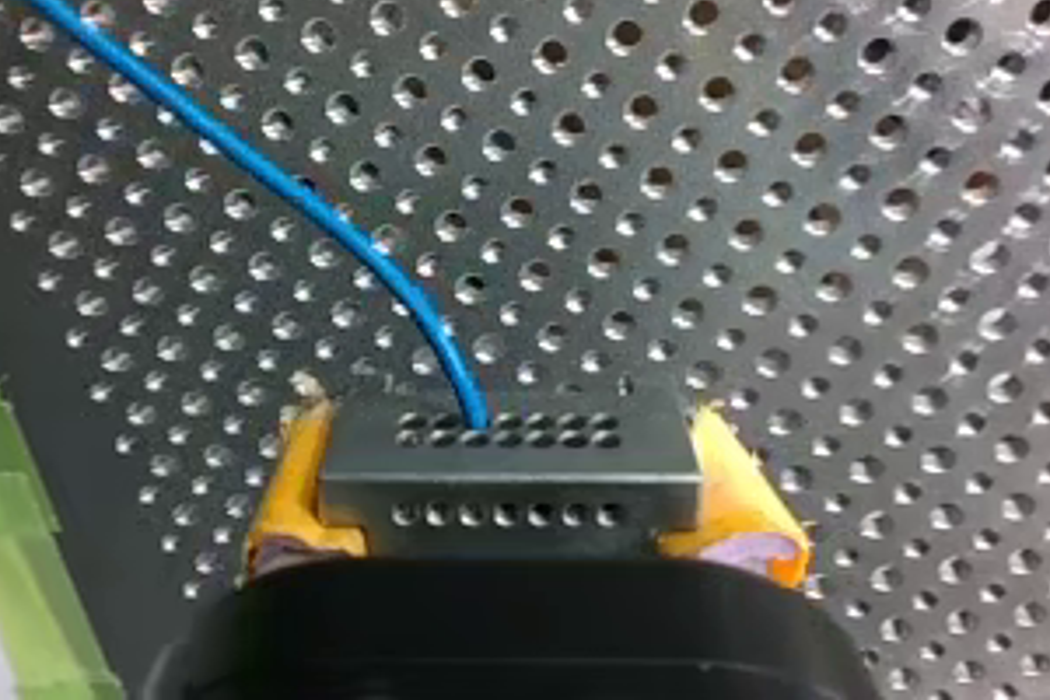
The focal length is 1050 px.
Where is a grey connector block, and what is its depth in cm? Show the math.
Pixel: (572, 481)
Opposite edges: (323, 472), (698, 472)
Size in pixels = 698 - 323 = 375 px
True size ~ 3.9 cm
Depth = focal length * true size / size in pixels = 1050 * 3.9 / 375 = 10.9 cm
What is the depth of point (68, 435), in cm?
35.7
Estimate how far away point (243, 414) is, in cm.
34.3
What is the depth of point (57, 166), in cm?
31.6
